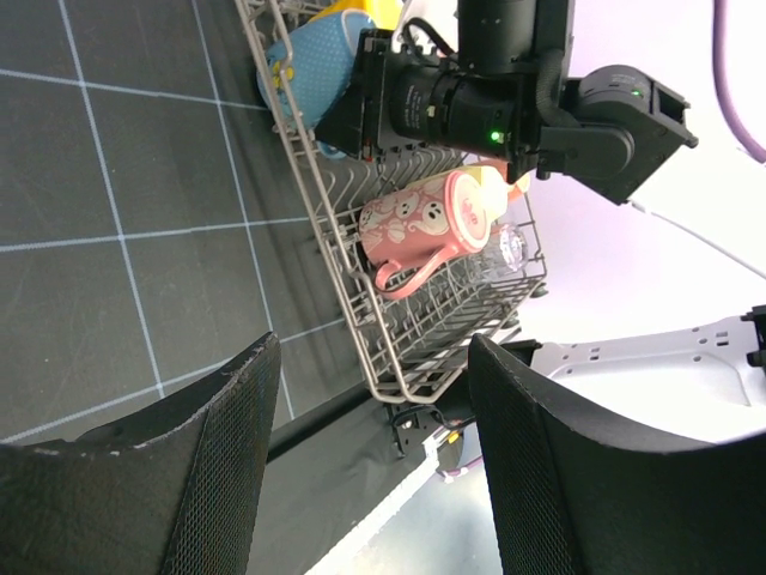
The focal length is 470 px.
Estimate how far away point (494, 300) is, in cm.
69.4
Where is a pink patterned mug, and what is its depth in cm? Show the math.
Position in the image: (432, 222)
Edges: (368, 258), (483, 207)
Apparent size = sqrt((483 - 368)^2 + (258 - 207)^2) = 126 px
Physical size ≈ 13.3 cm
Depth = focal length * physical size / apparent size = 470 * 13.3 / 126 = 49.6 cm
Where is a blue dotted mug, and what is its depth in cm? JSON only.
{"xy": [323, 42], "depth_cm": 38.2}
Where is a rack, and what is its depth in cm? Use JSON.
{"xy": [411, 342], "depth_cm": 56.5}
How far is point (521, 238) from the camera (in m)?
0.642
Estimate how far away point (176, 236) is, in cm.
35.8
